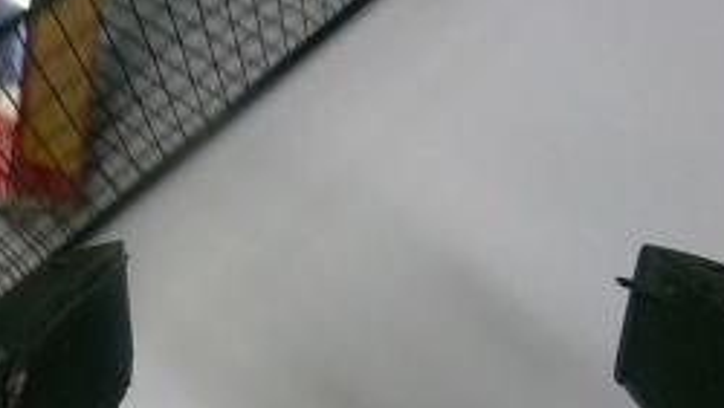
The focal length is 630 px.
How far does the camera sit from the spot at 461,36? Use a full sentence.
Relative to the camera, the spot at 461,36 sits at a depth of 0.317 meters.
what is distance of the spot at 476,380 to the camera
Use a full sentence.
Measured from the camera, the spot at 476,380 is 0.223 meters away.
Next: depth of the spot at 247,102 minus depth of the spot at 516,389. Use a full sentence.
The difference in camera distance, the spot at 247,102 minus the spot at 516,389, is 0.074 meters.
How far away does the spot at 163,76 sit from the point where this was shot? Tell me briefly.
The camera depth at the spot at 163,76 is 0.303 meters.
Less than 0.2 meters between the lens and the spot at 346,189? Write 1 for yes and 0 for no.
0
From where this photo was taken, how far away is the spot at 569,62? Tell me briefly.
The spot at 569,62 sits 0.306 meters from the camera.
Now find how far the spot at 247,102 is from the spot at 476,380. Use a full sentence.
In the real scene, the spot at 476,380 and the spot at 247,102 are separated by 0.162 meters, point to point.
